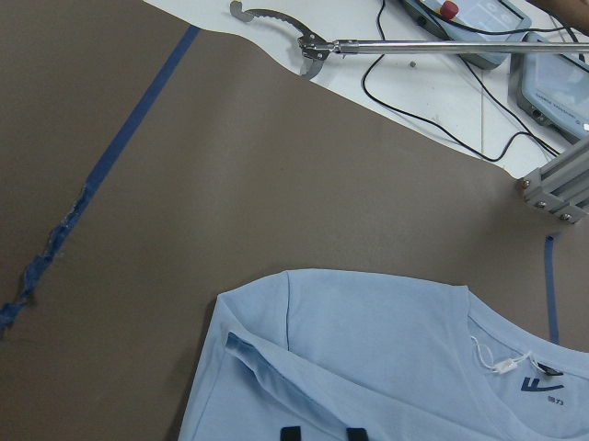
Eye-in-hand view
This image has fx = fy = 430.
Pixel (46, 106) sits 0.310 meters from the camera.
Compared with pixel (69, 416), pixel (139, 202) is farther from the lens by 0.071 meters.
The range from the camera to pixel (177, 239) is 0.297 meters.
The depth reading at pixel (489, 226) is 0.413 meters.
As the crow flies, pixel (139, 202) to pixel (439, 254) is 0.251 meters.
